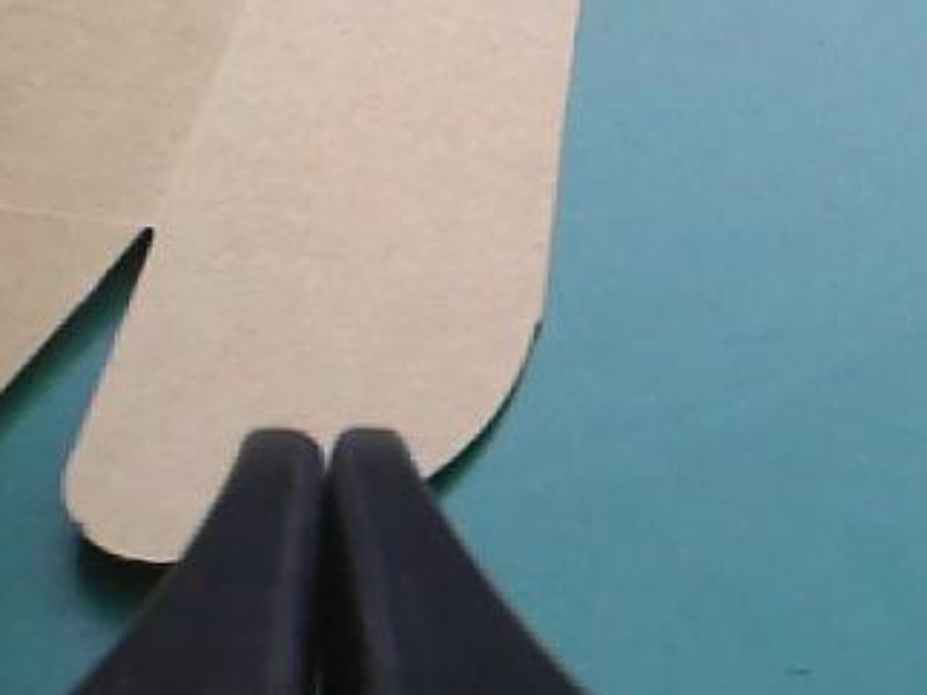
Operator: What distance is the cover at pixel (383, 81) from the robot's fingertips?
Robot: around 30.5cm
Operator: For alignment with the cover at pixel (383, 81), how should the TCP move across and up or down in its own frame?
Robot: 2.1cm to the right and 5.5cm down
